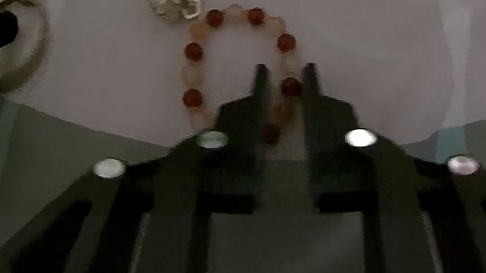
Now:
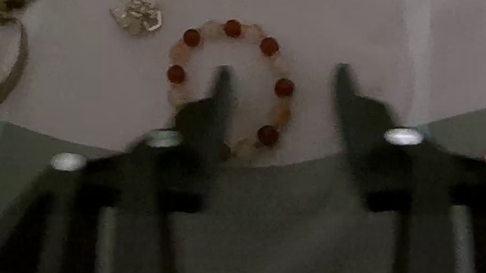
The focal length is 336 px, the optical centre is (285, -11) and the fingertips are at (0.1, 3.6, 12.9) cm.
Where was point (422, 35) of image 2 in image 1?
[459, 38]
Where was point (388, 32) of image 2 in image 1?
[425, 33]
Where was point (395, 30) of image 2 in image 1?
[433, 32]
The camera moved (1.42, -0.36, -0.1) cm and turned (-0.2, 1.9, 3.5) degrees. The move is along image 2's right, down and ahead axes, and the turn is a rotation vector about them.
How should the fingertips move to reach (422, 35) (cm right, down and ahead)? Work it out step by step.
Same point in image 1: (459, 38)
Lens distortion: too large to triangulate
Depth by eye ~ 14.6 cm
Right of the camera ~ 6.4 cm
Down from the camera ~ 2.1 cm
Offset = (right, down, depth) - fingertips = (6.4, 2.1, 14.6) - (0.1, 3.6, 12.9) = (6.3, -1.5, 1.7) cm
Between the fingers? no
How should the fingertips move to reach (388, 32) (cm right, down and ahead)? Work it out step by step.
Same point in image 1: (425, 33)
Lens distortion: too large to triangulate
Depth by eye ~ 14.7 cm
Right of the camera ~ 4.7 cm
Down from the camera ~ 1.9 cm
Offset = (right, down, depth) - fingertips = (4.7, 1.9, 14.7) - (0.1, 3.6, 12.9) = (4.6, -1.7, 1.8) cm
Between the fingers? no
